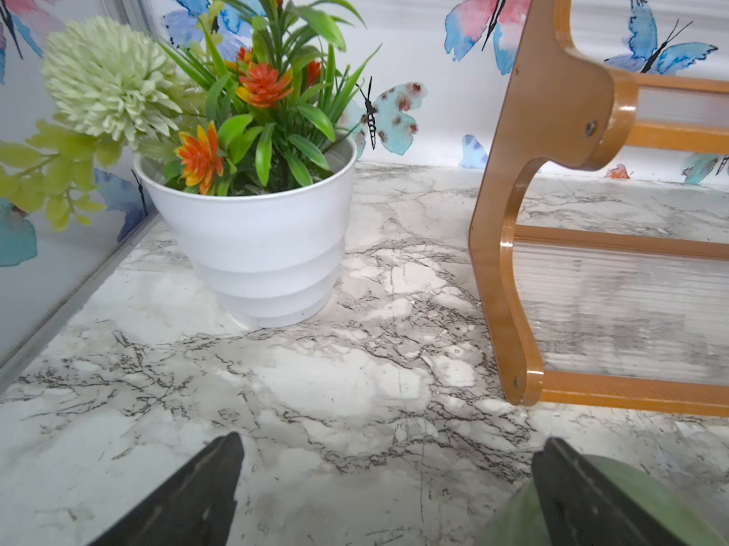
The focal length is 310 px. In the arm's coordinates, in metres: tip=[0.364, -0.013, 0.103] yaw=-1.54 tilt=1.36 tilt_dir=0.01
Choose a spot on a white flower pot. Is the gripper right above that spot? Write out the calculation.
White flower pot: at (263, 245)
Going straight down, the gripper lands at: (373, 541)
Error right in the picture ≈ -0.068 m
Error up in the picture ≈ 0.104 m
Picture right, in the arm's axes = (cos(yaw), sin(yaw)) = (cos(-1.54), sin(-1.54)) = (0.031, -1.000)
Picture up, in the arm's axes = (-sin(yaw), cos(yaw)) = (1.000, 0.031)
Move = error right × picture right + error up × picture up = -0.068 × (0.031, -1.000) + 0.104 × (1.000, 0.031) = (0.102, 0.071) m
Goal = tip + move = (0.364, -0.013) + (0.102, 0.071) = (0.466, 0.058) m
Length of the move = √(0.102² + 0.071²) = 0.124 m
Lined up (within 0.02 m)? 0.124 ≥ 0.02, so no
